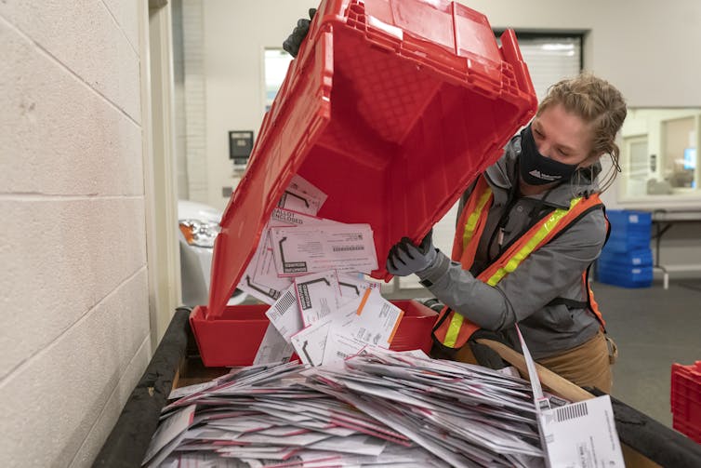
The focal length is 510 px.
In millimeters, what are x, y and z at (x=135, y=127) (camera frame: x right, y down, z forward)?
(-529, -263, 1264)

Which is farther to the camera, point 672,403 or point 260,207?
point 672,403

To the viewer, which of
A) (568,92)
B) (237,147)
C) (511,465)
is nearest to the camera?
(511,465)

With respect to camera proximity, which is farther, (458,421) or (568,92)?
(568,92)

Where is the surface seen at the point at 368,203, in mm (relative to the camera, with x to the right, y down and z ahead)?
(45, -76, 1281)

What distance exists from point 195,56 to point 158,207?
12.6 ft

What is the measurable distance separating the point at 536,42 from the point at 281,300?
5637 millimetres

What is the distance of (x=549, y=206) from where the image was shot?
130 centimetres

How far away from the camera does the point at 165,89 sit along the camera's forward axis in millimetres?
1845

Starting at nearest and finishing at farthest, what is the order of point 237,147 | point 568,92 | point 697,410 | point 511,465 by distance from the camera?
point 511,465, point 697,410, point 568,92, point 237,147

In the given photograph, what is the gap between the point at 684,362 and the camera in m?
3.14

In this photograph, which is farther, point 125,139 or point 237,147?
point 237,147

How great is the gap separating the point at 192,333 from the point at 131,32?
75 centimetres

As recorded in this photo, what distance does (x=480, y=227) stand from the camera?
1408 mm

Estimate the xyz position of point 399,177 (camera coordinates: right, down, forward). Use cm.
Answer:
(12, -14, 124)

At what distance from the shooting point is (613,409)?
0.77m

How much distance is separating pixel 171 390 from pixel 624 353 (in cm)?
326

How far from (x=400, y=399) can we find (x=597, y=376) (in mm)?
872

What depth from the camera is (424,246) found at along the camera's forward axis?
1.16 m

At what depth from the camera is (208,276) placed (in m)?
2.88

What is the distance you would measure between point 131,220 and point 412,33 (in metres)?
0.76

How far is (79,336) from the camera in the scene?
77 centimetres

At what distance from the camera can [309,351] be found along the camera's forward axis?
105cm
